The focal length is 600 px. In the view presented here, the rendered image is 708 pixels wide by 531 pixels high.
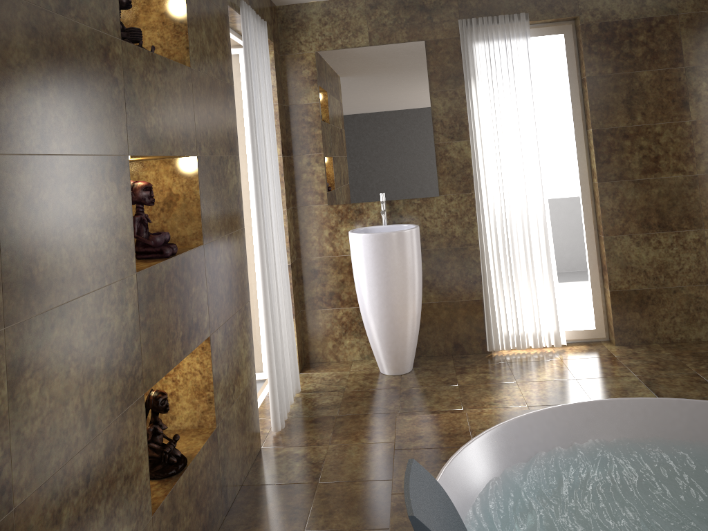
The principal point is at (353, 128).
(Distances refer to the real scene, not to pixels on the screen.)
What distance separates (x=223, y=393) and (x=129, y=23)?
1.57m

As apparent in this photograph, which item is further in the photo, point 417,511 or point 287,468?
point 287,468

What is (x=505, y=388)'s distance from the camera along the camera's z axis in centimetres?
337

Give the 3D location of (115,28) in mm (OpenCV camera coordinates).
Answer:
(-724, -301, 1811)

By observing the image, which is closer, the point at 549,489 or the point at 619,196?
the point at 549,489

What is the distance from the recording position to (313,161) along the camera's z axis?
4168 millimetres

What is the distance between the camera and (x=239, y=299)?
2785mm

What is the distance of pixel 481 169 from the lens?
404 cm

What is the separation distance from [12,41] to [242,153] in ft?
8.76

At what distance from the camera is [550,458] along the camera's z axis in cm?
242

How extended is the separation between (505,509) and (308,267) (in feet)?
7.31

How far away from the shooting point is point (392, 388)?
3521mm

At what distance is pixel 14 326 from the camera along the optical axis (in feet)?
4.09

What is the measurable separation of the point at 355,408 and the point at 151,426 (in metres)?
1.52

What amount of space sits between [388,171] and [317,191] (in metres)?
0.52

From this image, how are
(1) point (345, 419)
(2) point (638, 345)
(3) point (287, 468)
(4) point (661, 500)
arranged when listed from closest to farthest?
(4) point (661, 500)
(3) point (287, 468)
(1) point (345, 419)
(2) point (638, 345)

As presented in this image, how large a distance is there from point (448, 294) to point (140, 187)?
8.38 ft

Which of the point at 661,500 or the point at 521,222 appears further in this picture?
the point at 521,222

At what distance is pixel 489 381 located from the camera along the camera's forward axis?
11.5 ft

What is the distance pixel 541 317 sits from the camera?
394 centimetres

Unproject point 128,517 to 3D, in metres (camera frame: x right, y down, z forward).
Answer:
(-0.62, 1.06, 1.63)

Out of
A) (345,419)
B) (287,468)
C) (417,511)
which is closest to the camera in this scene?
(417,511)

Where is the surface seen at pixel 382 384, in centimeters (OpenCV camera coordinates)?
(17, 154, 359)
